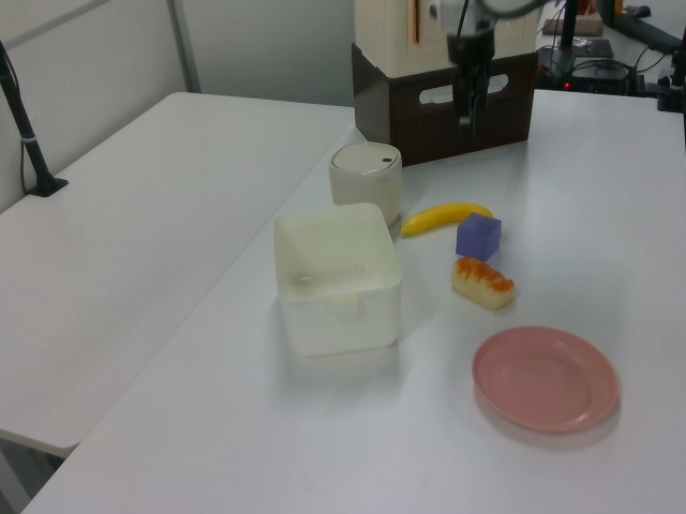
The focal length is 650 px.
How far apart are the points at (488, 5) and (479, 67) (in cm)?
20.8
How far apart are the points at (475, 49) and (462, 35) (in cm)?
3.0
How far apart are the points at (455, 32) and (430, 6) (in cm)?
9.5
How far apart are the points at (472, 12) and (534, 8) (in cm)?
13.3
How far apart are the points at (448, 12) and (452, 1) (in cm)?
1.9
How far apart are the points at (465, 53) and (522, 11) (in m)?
0.16
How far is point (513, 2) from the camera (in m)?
0.86
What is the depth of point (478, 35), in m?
1.04
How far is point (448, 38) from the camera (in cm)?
104.5
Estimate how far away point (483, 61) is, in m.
1.04
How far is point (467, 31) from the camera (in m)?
1.00
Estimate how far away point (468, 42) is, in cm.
102.2
